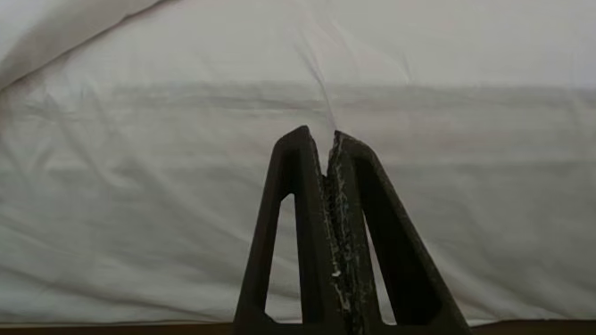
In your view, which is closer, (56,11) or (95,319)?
(56,11)

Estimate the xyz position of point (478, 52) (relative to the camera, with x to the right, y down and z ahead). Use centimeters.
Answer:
(13.0, -8.4, 42.1)

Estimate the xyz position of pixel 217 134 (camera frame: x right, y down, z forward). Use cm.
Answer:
(-6.0, -2.4, 41.7)

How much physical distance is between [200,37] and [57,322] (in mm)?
291

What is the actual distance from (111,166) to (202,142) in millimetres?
73

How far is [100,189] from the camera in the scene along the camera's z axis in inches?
17.16

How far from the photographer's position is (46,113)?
413mm

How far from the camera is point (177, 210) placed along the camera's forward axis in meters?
0.443

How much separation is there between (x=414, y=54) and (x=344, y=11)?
75 mm

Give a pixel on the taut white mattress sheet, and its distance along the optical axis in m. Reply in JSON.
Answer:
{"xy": [514, 208], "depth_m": 0.436}

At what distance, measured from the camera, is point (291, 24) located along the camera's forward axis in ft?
1.454

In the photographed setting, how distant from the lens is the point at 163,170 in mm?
428

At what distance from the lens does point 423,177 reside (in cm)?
42.4

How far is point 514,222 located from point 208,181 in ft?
0.773

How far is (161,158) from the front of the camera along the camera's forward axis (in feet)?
1.391

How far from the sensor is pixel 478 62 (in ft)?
1.357

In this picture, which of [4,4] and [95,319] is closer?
[4,4]
